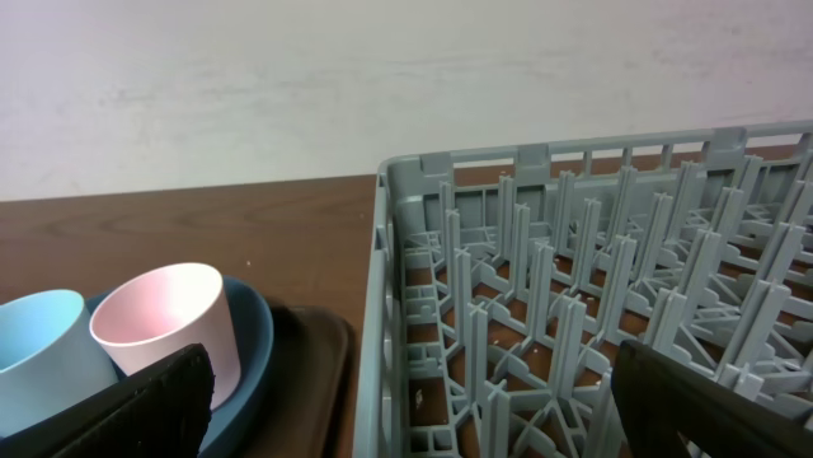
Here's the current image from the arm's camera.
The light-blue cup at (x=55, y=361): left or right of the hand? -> Left.
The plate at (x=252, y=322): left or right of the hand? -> Left.
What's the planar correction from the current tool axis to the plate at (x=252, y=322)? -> Left 11.6 centimeters and down 12.4 centimeters.
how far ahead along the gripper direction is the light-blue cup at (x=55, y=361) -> ~10.4 centimeters.
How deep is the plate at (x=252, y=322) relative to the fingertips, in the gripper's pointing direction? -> ~18.1 centimeters.
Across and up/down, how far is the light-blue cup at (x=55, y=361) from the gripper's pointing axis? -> Left 19.6 centimeters and down 9.3 centimeters.
